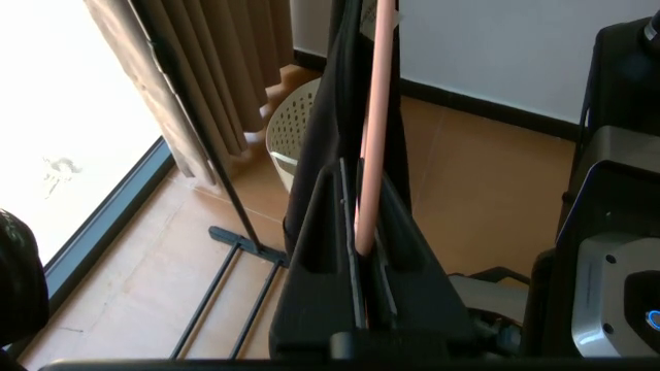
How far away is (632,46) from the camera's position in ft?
1.35

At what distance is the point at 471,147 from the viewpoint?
54.57 inches

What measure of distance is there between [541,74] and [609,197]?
1108 mm

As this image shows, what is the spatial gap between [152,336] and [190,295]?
156 millimetres

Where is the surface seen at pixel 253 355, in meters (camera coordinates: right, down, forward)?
(-0.222, 0.508, 0.997)

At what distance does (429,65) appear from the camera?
1384 mm

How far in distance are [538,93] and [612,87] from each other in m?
1.06

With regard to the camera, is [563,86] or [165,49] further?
[563,86]

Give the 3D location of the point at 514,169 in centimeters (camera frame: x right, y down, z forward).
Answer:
(73.5, -6.1, 132.0)

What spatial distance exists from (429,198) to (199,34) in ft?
3.08

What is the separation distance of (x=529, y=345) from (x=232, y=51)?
1077 millimetres

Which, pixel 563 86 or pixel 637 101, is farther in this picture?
pixel 563 86

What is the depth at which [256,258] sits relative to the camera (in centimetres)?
115.7

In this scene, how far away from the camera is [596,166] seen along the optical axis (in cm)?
33.9

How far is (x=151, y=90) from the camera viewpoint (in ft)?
3.10

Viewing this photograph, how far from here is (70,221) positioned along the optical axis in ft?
3.94

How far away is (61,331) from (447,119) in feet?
5.28

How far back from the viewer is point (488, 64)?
128.5 cm

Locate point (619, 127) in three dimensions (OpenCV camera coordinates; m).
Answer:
(0.313, -0.062, 0.358)

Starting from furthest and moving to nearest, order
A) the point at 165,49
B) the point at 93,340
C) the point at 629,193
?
the point at 93,340, the point at 165,49, the point at 629,193

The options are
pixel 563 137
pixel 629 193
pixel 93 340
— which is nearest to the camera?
pixel 629 193

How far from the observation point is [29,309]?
468mm

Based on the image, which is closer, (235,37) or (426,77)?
(235,37)
